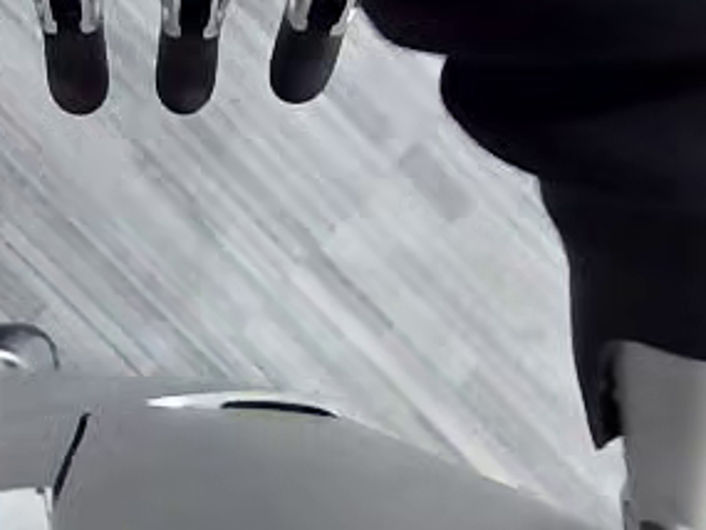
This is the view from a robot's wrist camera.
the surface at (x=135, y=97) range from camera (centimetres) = 53
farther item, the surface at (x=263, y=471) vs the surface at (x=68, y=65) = surface at (x=68, y=65)
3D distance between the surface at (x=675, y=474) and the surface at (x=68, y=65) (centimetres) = 15
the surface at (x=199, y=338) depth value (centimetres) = 55
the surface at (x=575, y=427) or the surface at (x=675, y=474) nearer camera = surface at (x=675, y=474)
